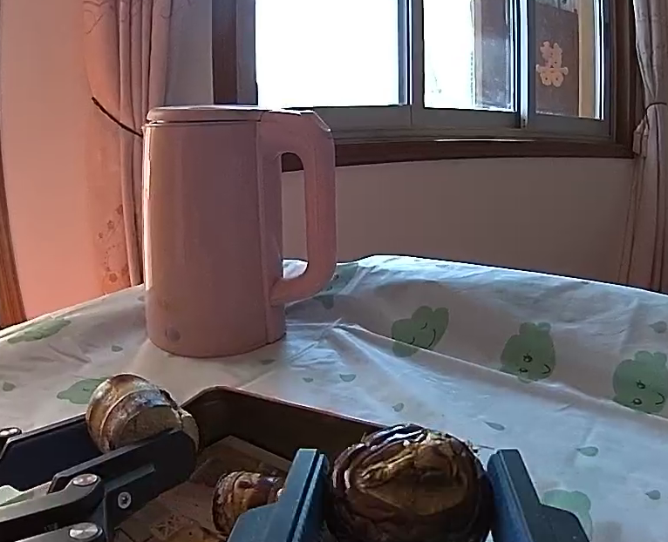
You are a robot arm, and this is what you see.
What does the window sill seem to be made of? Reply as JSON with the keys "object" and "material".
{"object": "window sill", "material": "wood"}
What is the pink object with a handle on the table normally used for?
It looks like an electric kettle, which is normally used for boiling water.
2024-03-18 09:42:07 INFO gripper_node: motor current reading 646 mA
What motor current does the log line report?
The log line reports a motor current of 646 mA.
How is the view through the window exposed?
Overexposed, mostly blown out to white.
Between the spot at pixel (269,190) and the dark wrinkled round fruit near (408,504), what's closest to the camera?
The dark wrinkled round fruit near (408,504) is nearer the lens.
